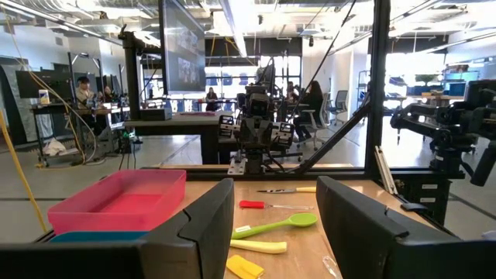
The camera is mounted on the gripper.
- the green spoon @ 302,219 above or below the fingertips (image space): below
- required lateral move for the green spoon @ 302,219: right
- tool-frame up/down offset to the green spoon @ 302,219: down: 10.7 inches
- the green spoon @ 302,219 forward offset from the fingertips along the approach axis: 13.2 inches
